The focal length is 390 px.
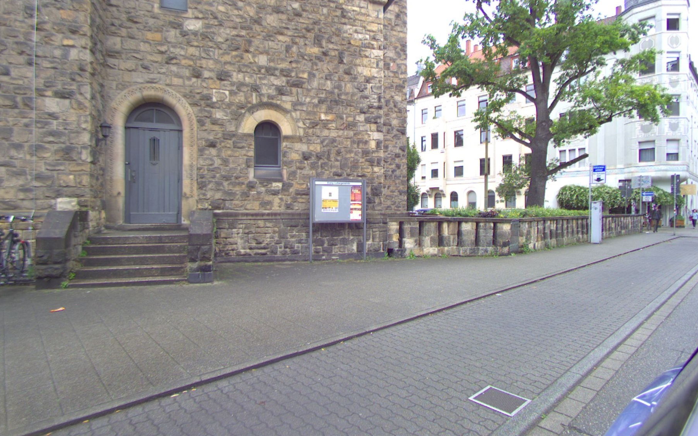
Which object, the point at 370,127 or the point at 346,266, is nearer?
the point at 346,266

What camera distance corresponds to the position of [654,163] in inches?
1316

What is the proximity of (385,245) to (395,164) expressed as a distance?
4520 mm

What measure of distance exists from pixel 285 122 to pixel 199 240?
3965mm

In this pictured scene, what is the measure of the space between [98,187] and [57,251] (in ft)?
7.14

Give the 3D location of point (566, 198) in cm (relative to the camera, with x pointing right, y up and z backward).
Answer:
(2108, 189, -3815)

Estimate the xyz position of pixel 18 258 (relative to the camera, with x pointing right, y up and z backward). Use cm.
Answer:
(-566, -67, -644)

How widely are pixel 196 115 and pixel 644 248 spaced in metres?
15.8

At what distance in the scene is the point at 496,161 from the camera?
4379 centimetres

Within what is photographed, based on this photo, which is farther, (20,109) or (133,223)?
(133,223)

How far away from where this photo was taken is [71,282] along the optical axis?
6.13 m

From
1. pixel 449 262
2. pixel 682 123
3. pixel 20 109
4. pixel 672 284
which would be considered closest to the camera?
pixel 20 109

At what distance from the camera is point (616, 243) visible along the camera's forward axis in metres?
15.6

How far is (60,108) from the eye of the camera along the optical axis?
22.9 feet

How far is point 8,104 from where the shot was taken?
6.70 m

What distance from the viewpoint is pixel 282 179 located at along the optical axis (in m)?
9.43

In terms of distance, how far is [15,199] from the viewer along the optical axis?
22.3 feet

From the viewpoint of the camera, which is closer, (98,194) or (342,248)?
(98,194)

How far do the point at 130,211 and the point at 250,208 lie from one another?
2673mm

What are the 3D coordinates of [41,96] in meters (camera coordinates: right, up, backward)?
(-5.69, 2.16, -6.89)

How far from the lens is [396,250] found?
33.9 ft

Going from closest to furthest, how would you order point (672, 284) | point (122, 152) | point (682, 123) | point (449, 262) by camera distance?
point (672, 284), point (122, 152), point (449, 262), point (682, 123)

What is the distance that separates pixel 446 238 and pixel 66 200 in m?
8.94
